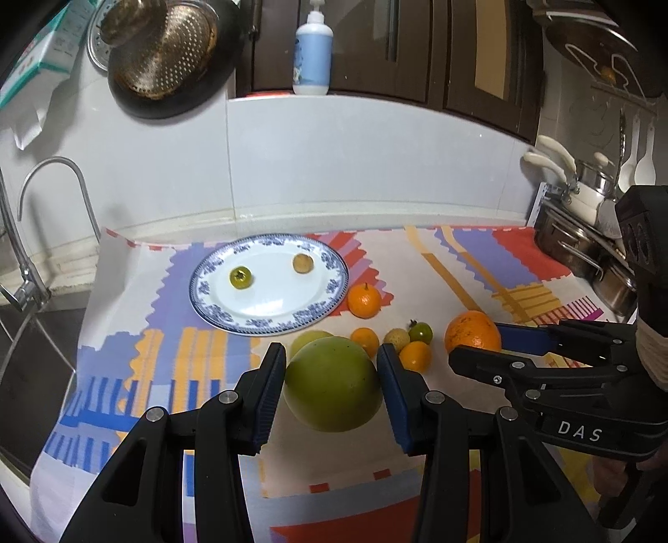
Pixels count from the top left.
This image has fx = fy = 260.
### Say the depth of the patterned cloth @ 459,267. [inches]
15.8 in

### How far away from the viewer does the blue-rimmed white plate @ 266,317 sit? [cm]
28.6 cm

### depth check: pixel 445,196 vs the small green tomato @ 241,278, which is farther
pixel 445,196

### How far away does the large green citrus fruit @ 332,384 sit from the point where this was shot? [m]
0.096 m

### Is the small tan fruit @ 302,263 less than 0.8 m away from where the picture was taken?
yes

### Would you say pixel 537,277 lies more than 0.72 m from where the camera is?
no

